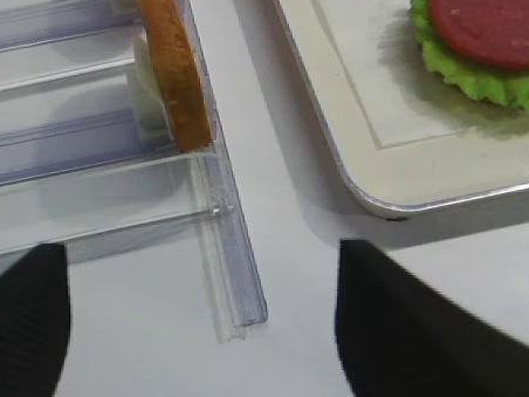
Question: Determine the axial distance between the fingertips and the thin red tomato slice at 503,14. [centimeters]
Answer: 23.4cm.

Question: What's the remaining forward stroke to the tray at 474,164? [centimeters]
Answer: 18.4cm.

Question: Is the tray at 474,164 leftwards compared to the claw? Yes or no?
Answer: No.

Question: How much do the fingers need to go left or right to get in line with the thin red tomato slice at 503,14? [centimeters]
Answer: 17.7cm right.

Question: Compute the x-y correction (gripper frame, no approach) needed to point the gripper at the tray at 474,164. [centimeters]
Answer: 15.0cm right and 5.2cm down.

